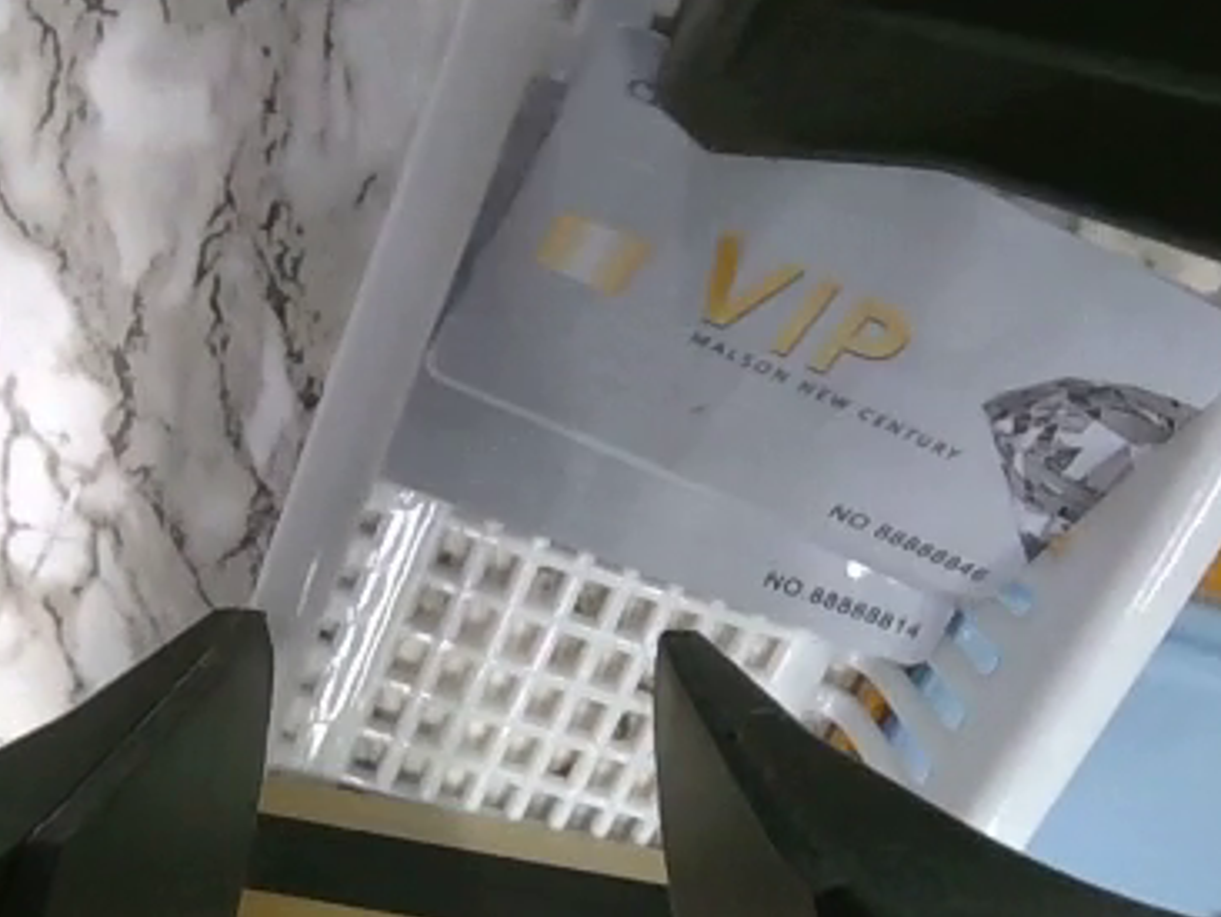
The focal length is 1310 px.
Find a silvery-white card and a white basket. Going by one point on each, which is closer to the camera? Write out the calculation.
Silvery-white card: at (885, 358), depth ≈ 16.0 cm
White basket: at (465, 658), depth ≈ 20.2 cm
Comparison: 16.0 < 20.2
Closer to the camera: silvery-white card
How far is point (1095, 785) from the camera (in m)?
0.211
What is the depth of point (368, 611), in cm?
19.7
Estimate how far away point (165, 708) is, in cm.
11.3
